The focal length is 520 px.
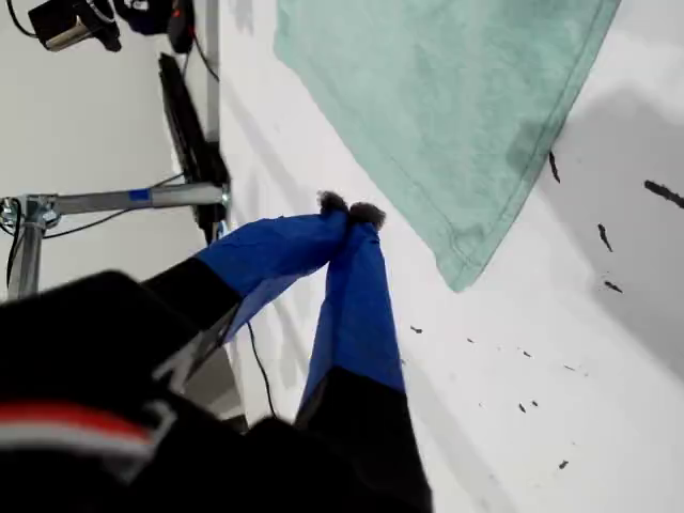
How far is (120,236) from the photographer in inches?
45.19

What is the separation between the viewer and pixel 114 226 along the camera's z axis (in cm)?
113.5

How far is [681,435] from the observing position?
136 millimetres

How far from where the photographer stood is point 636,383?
14.5cm

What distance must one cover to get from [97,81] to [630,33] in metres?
1.092

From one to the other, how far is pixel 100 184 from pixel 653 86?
1148mm

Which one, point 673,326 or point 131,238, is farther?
point 131,238

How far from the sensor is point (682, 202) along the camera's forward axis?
12.4 cm

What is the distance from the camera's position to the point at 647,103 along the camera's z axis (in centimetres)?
12.6

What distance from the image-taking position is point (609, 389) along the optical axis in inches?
6.01

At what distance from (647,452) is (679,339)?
0.120 ft

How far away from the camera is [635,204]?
0.134 m

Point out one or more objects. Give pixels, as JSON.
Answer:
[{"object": "tshirt", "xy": [449, 107]}]

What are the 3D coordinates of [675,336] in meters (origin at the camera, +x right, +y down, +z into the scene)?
(0.084, 0.020, 0.132)

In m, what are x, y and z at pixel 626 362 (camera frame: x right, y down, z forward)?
(0.079, 0.029, 0.146)

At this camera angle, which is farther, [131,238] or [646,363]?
[131,238]
